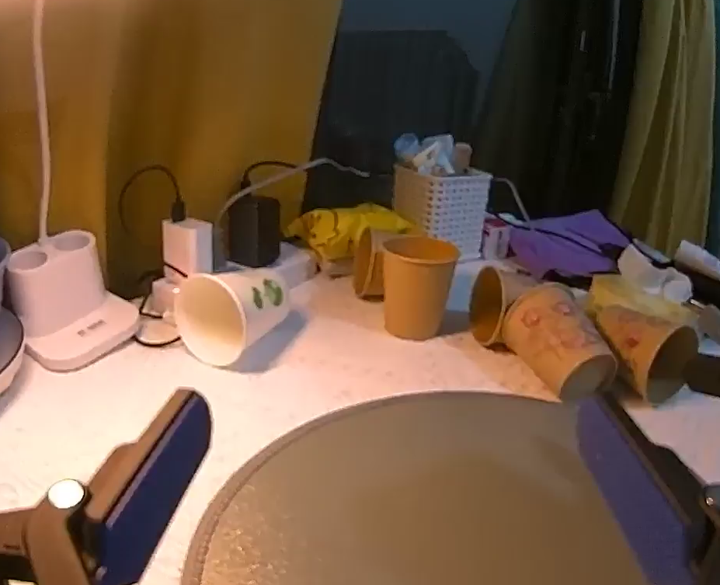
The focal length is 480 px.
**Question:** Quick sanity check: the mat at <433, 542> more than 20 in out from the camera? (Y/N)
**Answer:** N

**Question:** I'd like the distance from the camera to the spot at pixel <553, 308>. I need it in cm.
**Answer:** about 35.3 cm

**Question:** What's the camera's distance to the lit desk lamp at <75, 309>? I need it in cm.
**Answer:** about 35.5 cm

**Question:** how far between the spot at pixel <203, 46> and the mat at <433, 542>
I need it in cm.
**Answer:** about 42.9 cm

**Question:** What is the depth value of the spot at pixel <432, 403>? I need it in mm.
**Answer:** about 334 mm

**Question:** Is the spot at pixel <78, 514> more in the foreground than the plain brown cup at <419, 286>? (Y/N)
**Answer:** Y

